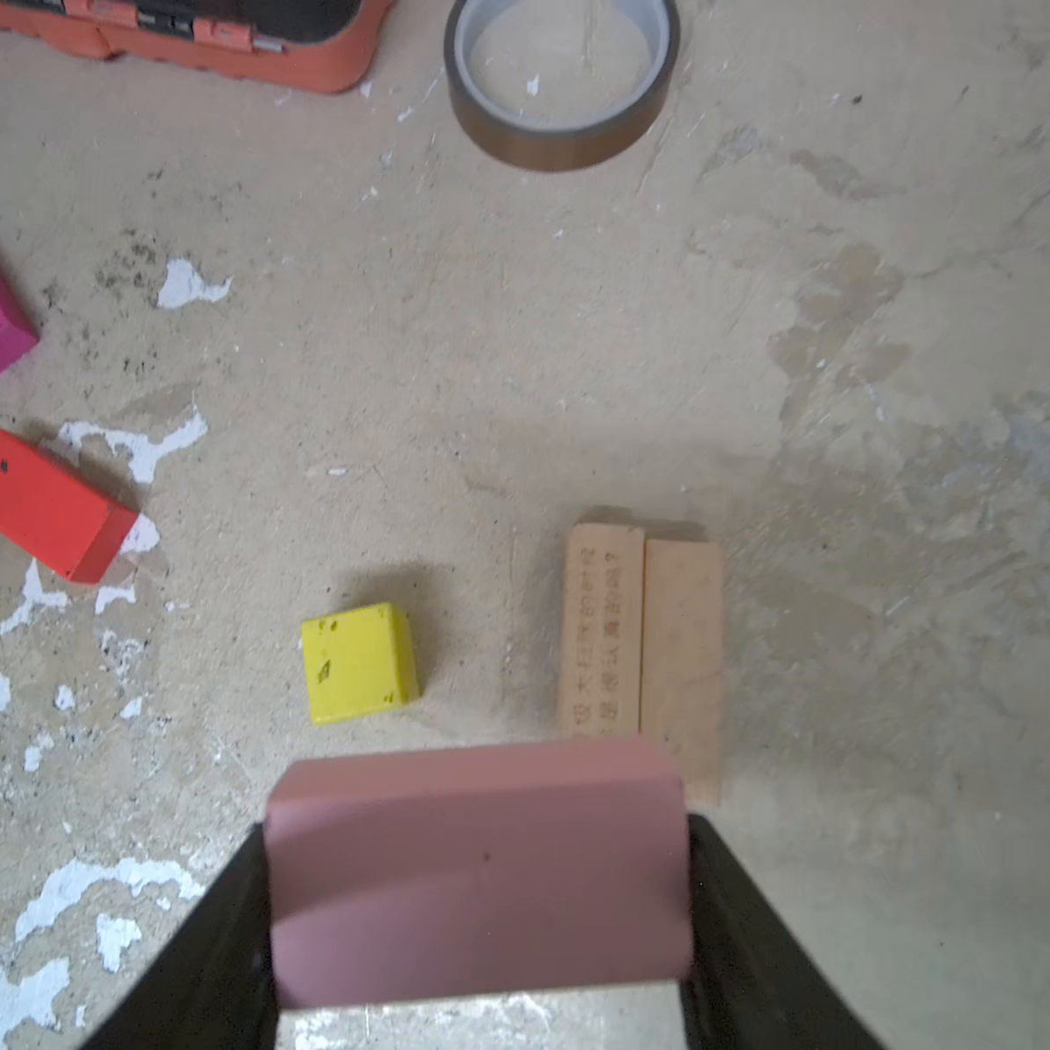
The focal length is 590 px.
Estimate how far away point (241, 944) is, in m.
0.080
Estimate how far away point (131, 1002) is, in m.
0.062
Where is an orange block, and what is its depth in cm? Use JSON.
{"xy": [18, 486], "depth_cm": 21.6}
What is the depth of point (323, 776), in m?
0.096
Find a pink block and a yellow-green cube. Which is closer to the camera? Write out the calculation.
Pink block: at (479, 869), depth ≈ 8.5 cm
Yellow-green cube: at (357, 647), depth ≈ 17.8 cm
Compare the depths: 8.5 < 17.8
Closer to the camera: pink block
